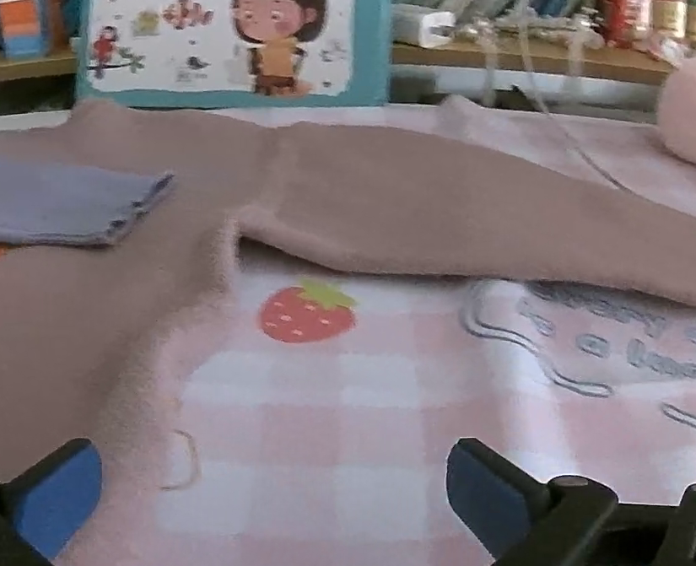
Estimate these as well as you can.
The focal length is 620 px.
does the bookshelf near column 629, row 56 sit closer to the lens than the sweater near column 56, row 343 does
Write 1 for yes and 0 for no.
0
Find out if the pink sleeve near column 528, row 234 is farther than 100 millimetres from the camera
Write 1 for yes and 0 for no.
1
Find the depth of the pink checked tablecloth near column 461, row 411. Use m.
0.205 metres.
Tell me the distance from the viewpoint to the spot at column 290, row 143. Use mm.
367 millimetres.
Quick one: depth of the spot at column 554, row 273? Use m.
0.259 metres.
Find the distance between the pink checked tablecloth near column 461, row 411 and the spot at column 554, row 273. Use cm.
8.8 centimetres.
